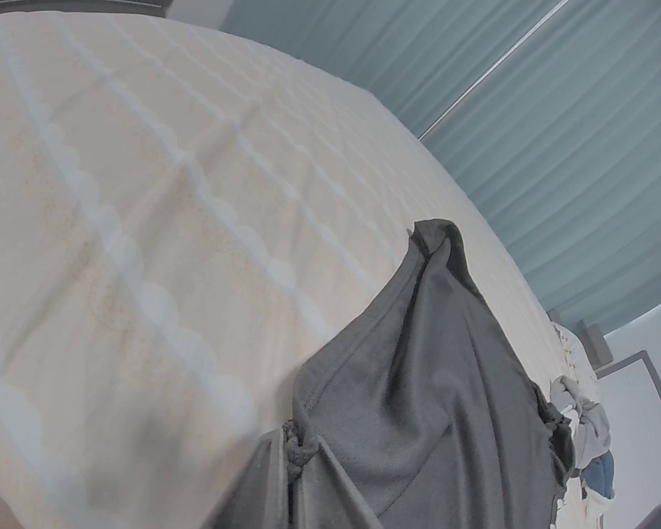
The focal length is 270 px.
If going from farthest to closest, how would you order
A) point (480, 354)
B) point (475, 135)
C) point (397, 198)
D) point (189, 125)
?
1. point (475, 135)
2. point (397, 198)
3. point (480, 354)
4. point (189, 125)

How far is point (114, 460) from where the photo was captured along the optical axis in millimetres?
63

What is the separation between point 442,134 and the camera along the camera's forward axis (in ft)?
4.618

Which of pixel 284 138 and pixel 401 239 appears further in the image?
pixel 401 239

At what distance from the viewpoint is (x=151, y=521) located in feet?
0.186

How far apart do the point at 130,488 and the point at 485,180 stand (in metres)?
1.725

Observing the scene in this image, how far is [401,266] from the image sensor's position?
0.912 ft

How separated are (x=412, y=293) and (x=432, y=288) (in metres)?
0.029

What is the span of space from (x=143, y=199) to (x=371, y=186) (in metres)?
0.290

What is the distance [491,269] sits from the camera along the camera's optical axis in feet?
2.018

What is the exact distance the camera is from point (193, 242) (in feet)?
0.462

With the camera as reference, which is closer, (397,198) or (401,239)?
(401,239)

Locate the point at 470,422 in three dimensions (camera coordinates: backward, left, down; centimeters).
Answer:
(-18.7, -11.7, 12.3)

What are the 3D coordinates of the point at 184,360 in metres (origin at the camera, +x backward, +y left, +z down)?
(-0.102, 0.063, 0.041)

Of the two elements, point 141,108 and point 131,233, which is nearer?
point 131,233

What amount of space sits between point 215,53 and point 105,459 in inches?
19.53

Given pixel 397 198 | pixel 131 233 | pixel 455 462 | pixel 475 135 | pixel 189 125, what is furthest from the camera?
pixel 475 135

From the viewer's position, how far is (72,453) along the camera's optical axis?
0.177 ft

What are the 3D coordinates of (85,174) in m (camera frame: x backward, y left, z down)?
(-0.113, 0.135, -0.056)

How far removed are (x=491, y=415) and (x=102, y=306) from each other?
12.65 inches

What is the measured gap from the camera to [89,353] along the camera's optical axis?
77 millimetres

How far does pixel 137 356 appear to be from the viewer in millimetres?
90

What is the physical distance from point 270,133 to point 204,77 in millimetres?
114
